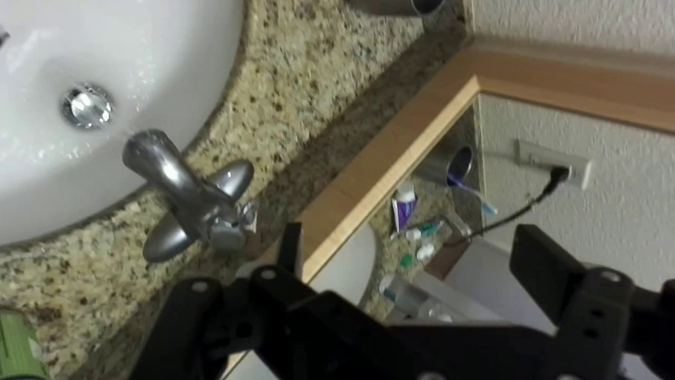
distance camera to pixel column 93, row 74: 457 millimeters
pixel column 506, row 181 camera distance: 774 millimeters
pixel column 258, row 183 camera distance: 496 millimeters
viewer distance to pixel column 513, row 16: 524 millimeters
pixel column 217, row 321–pixel column 258, row 183 distance: 399 millimeters
pixel column 536, row 35 depth estimate: 521 millimeters
range to pixel column 217, row 321: 105 millimeters
pixel column 31, row 253 distance to camera: 349 millimeters
